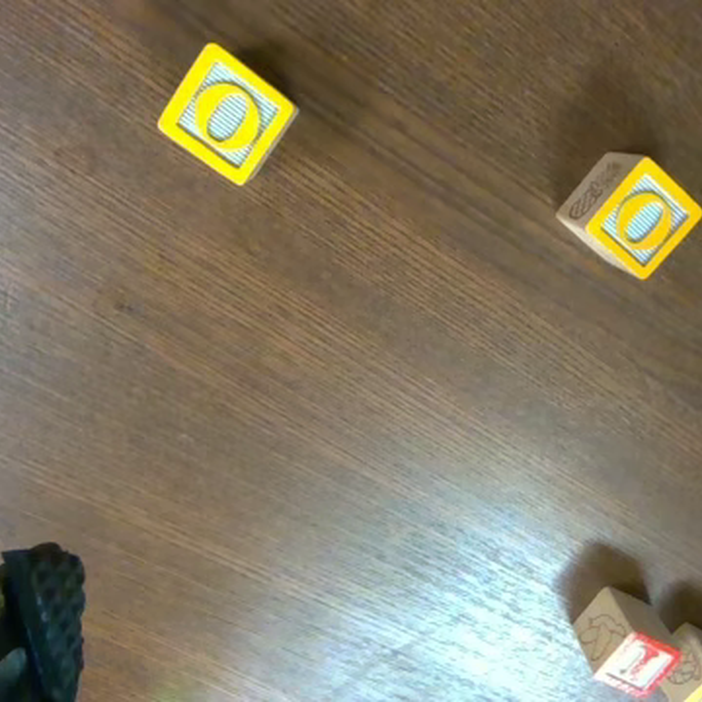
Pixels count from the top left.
**Question:** Looking at the gripper camera image, is the block at (227, 117) narrower than 3 inches?
Options: No | Yes
**Answer:** Yes

**Question:** To place the block at (227, 117) at the horizontal centre of the image, should we move it left or right?
Options: right | left
**Answer:** right

